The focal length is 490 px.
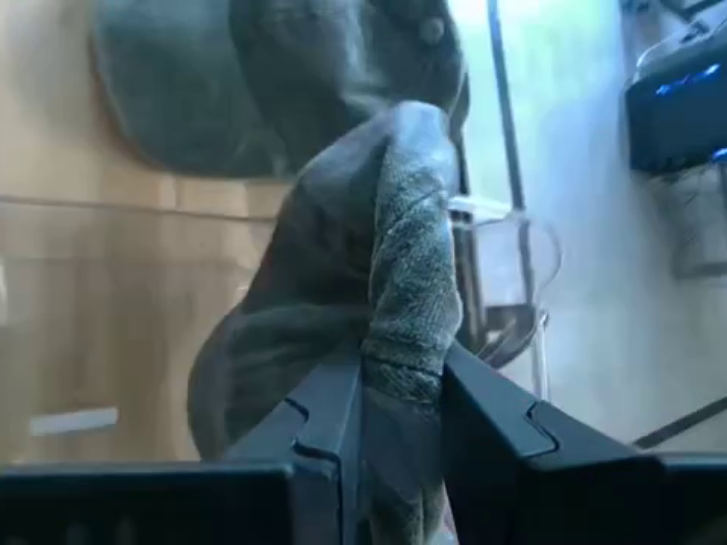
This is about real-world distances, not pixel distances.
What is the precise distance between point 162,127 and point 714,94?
2976 mm

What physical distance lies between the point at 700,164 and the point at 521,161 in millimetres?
1250

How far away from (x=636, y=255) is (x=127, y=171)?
8.983ft

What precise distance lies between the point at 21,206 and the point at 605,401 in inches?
96.36

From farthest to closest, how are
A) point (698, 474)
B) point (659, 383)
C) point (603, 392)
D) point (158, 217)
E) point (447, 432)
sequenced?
point (659, 383), point (603, 392), point (158, 217), point (447, 432), point (698, 474)

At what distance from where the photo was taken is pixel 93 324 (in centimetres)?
27.1

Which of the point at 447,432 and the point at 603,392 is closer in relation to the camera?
the point at 447,432

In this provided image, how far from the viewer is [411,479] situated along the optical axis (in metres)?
0.090

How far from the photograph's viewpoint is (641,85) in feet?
8.809

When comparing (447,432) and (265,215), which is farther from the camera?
(265,215)

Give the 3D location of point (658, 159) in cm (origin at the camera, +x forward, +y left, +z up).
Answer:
(264.8, -158.4, 60.7)

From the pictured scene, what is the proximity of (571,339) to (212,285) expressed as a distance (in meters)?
2.087

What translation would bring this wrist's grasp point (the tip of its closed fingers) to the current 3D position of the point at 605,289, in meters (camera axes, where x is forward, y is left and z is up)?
(2.214, -1.130, -0.063)

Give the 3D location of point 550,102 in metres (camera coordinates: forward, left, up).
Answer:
(2.195, -0.832, 0.759)

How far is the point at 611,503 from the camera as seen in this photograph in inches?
1.73

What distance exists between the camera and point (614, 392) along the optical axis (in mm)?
2301

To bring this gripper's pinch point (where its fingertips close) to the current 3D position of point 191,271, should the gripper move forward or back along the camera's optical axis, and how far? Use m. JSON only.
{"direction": "forward", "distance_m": 0.198}

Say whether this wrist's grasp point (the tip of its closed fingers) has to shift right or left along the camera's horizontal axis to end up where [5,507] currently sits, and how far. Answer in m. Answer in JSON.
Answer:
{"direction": "left", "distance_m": 0.034}

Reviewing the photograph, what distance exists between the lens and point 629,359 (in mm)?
2403

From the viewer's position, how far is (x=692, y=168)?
261.2 centimetres

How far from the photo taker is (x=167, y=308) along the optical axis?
0.971 feet

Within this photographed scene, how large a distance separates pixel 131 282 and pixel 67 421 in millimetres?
82

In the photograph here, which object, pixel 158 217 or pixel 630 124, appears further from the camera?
pixel 630 124

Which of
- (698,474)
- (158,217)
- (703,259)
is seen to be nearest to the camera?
(698,474)

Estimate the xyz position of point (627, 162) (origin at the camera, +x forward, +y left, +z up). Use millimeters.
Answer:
(2579, -1383, 575)

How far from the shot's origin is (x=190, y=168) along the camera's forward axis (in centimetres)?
30.1

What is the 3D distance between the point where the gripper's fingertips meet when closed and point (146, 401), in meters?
0.228
